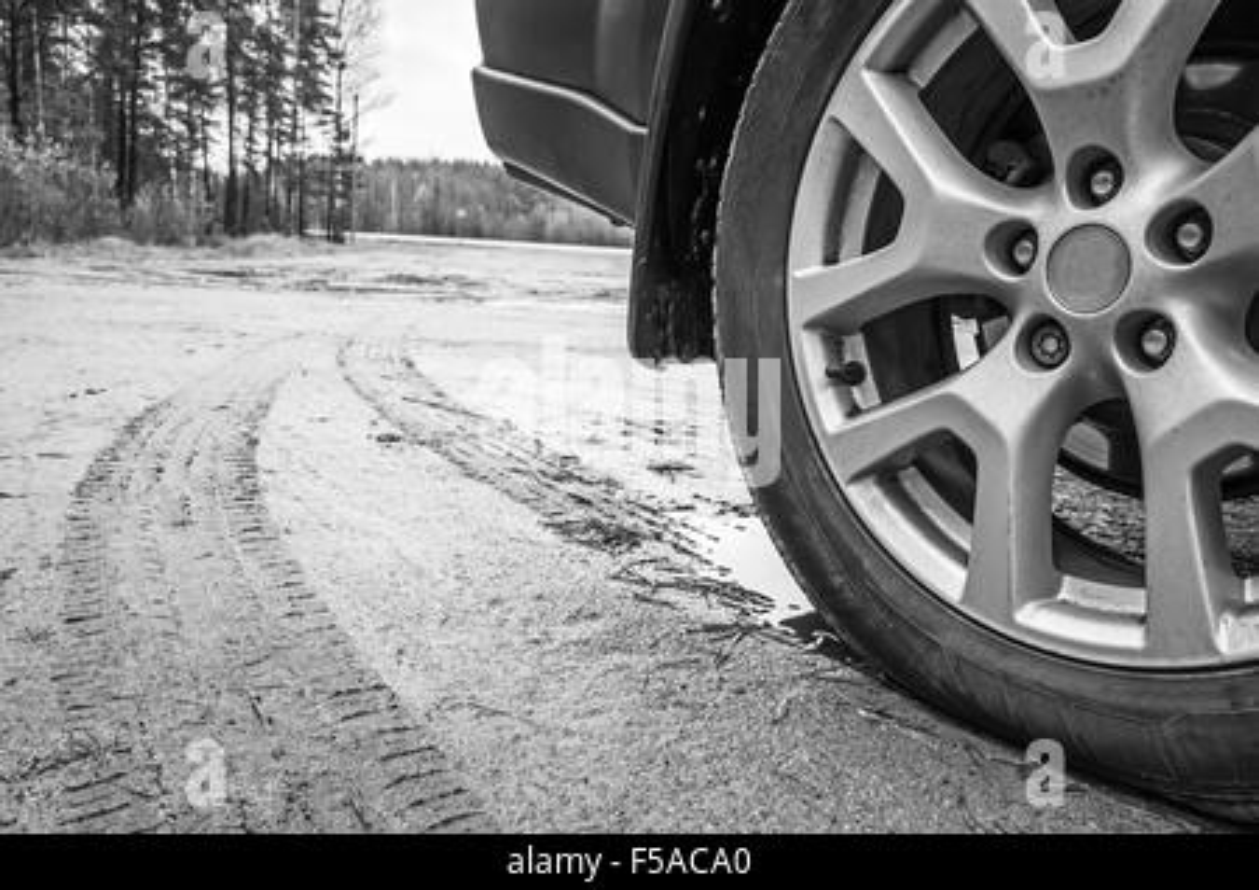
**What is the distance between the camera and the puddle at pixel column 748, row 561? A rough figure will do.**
About 148 centimeters.

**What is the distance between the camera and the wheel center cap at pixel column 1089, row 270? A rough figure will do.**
About 101 centimeters.

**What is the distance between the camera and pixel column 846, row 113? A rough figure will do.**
About 112 centimeters.

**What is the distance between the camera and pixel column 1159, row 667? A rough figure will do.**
About 96 centimeters.

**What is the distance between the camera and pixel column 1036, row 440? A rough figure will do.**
About 104 centimeters.

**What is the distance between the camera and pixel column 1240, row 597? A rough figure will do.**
About 95 centimeters.

